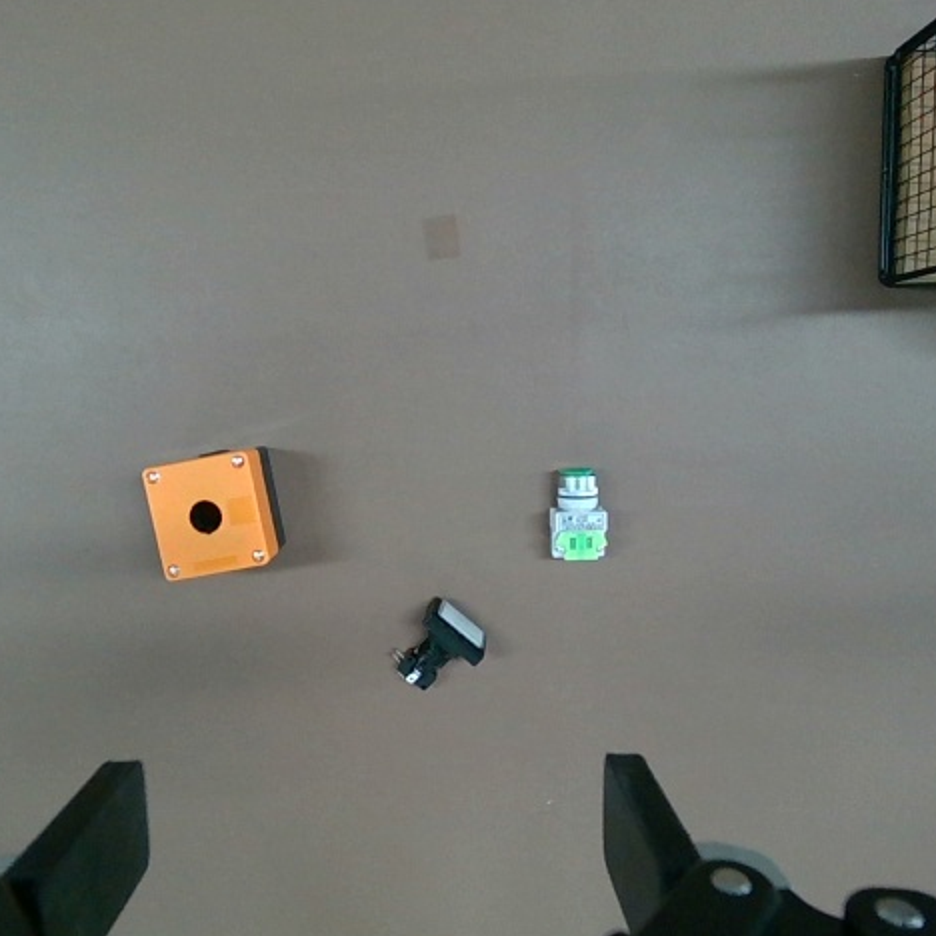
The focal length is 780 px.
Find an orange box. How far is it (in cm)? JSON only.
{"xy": [215, 513], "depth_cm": 51.7}
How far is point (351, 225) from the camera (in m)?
0.548
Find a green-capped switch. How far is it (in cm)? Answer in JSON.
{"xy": [579, 523], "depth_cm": 54.7}
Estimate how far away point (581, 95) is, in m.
0.538
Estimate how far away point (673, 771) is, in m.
0.595
